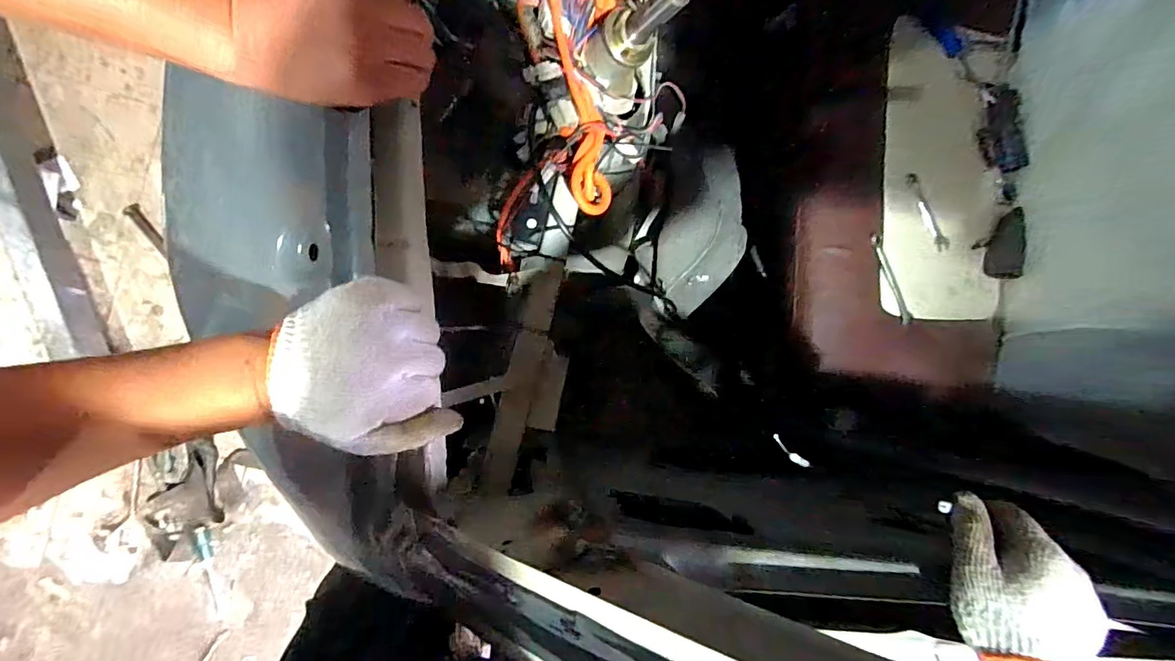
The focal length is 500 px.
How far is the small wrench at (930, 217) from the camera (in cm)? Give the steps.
Edges: (908, 173), (945, 250)
Real size across the line of sight ≈ 14.1 cm
Size in the image = √((945 − 908)² + (250 − 173)²) = 85 px
Depth = focal length × real size ÷ size in the image = 500 × 14.1 ÷ 85 = 82.9 cm
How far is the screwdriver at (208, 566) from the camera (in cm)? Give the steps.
Edges: (199, 526), (218, 619)
Real size across the line of sight ≈ 24.5 cm
Size in the image = √((218 − 199)² + (619 − 526)²) = 95 px
Depth = focal length × real size ÷ size in the image = 500 × 24.5 ÷ 95 = 128.9 cm
